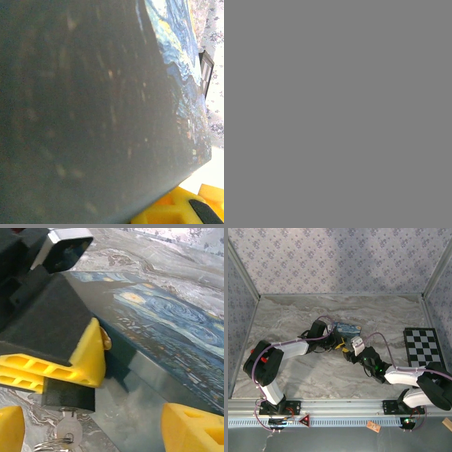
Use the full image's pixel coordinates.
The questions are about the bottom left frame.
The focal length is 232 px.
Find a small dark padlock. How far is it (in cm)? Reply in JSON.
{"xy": [69, 394], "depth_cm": 12.9}
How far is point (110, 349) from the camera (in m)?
0.140
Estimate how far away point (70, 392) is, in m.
0.130
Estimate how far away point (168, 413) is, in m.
0.087
